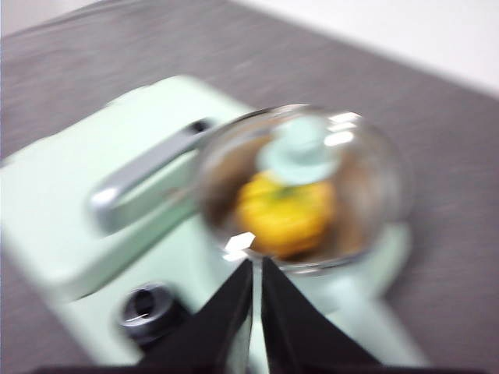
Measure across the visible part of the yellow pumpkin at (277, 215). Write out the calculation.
Real size ~ 8.4 cm
Opposite edges: (236, 208), (328, 224)
Size in the image = sqrt((328 - 236)**2 + (224 - 208)**2) = 93 px
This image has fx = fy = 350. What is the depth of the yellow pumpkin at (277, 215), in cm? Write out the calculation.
Distance from the camera = focal length * real size / size in the image = 350 * 8.4 / 93 = 31.6 cm
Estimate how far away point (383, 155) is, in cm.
27.3
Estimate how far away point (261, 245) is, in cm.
30.0
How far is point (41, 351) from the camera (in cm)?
31.5
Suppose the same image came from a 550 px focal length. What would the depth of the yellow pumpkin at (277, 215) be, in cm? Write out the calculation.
Distance from the camera = focal length * real size / size in the image = 550 * 8.4 / 93 = 49.7 cm
